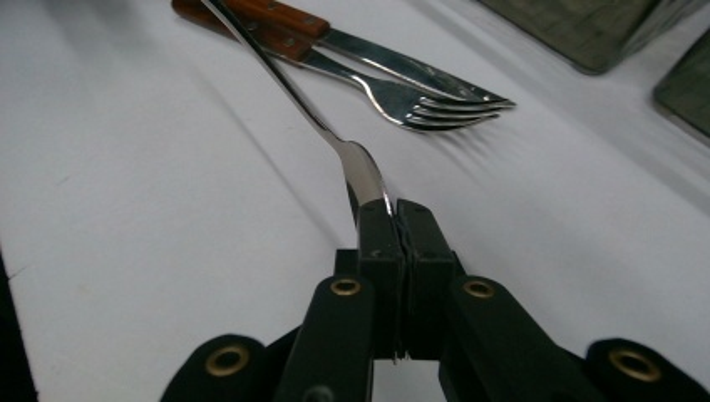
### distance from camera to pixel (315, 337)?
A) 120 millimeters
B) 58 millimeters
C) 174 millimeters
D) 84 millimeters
B) 58 millimeters

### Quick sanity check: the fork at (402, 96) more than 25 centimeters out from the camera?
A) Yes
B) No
B) No

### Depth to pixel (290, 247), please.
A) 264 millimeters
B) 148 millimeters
B) 148 millimeters

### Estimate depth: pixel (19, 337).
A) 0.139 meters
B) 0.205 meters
A) 0.139 meters

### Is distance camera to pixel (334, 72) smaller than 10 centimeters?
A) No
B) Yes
A) No

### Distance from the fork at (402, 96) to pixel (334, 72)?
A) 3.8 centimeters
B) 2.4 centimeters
A) 3.8 centimeters

